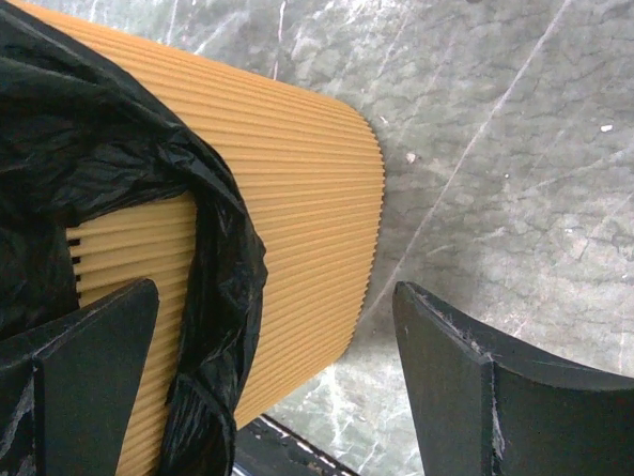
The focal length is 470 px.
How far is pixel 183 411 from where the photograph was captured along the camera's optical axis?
0.159 m

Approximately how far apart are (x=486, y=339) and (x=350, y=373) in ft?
0.796

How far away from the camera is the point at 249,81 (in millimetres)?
200

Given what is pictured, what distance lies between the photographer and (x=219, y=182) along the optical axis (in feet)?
0.456

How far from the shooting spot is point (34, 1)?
1.802 ft

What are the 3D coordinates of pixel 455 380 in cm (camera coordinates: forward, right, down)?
(9.5, 2.8, 2.8)

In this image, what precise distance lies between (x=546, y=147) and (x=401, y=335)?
15.1 centimetres

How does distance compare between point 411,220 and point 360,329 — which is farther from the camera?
point 360,329

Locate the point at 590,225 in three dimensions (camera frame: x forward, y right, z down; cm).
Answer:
(22.9, 13.2, -0.6)

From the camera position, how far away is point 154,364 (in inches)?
5.84

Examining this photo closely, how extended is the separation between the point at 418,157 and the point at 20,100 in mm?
228

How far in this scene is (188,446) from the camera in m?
0.165

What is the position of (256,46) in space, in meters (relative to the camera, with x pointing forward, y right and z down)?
(0.343, -0.046, -0.143)

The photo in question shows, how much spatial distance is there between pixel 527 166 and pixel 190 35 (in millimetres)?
291

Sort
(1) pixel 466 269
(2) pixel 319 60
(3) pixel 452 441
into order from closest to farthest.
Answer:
(3) pixel 452 441
(1) pixel 466 269
(2) pixel 319 60

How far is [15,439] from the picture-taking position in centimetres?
7.2

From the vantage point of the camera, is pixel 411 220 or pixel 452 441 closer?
pixel 452 441

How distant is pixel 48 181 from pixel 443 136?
218 millimetres

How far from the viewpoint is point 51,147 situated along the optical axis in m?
0.095

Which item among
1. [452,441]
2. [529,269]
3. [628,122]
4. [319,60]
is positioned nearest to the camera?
[452,441]

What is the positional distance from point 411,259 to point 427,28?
13.4cm

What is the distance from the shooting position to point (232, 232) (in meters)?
0.151
